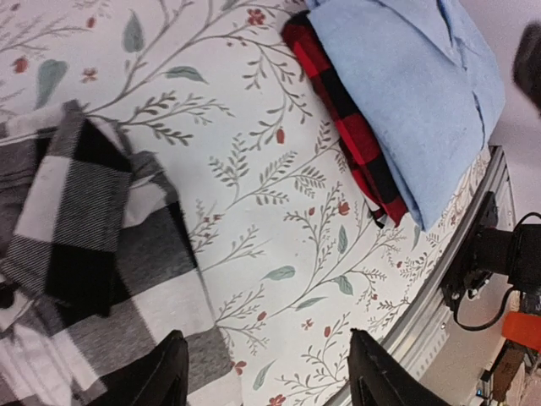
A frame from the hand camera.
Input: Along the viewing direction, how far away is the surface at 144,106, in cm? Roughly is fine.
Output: 16
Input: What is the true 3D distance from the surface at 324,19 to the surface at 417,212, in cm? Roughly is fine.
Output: 16
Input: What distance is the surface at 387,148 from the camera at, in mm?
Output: 196
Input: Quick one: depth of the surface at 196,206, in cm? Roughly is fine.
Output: 18
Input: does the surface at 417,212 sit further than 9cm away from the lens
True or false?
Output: true
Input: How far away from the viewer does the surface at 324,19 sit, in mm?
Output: 166
